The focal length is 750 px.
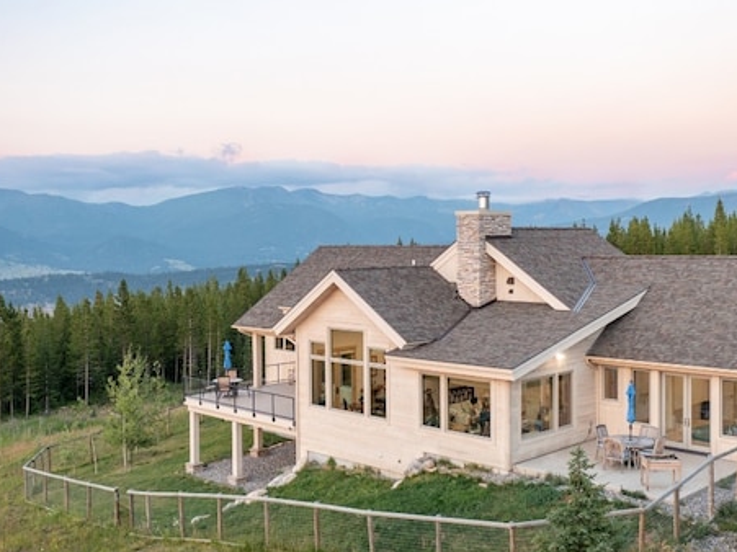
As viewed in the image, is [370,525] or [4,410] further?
[4,410]

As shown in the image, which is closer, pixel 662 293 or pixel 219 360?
pixel 662 293

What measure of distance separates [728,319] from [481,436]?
6.32 metres

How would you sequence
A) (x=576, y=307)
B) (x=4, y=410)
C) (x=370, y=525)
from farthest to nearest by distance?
(x=4, y=410)
(x=576, y=307)
(x=370, y=525)

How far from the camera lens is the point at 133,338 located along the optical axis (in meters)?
55.2

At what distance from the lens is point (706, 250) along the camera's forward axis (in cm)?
6407

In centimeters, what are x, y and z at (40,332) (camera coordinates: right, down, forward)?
(-2311, 397, 5316)

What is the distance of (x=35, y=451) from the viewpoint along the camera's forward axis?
2973 centimetres

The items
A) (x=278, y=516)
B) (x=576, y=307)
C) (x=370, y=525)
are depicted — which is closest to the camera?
(x=370, y=525)

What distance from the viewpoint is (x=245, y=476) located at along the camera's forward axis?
71.1 ft

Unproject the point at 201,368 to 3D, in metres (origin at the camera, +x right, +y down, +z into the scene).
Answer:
(-12.61, 6.99, 57.09)

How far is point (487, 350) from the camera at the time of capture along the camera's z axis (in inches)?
662

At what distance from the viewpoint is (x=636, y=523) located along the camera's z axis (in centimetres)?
1183

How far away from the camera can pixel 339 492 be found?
17.4 metres

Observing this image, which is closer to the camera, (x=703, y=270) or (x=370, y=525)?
(x=370, y=525)

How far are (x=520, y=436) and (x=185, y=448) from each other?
1465 cm

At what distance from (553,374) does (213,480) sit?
10534mm

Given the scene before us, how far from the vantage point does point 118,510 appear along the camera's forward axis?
54.9 feet

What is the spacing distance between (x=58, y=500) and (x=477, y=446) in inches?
471

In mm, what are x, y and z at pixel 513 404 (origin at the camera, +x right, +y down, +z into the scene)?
(3108, 2742, 16086)

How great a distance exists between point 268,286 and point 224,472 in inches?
1478

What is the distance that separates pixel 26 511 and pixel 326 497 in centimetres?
835

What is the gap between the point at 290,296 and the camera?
27038 millimetres
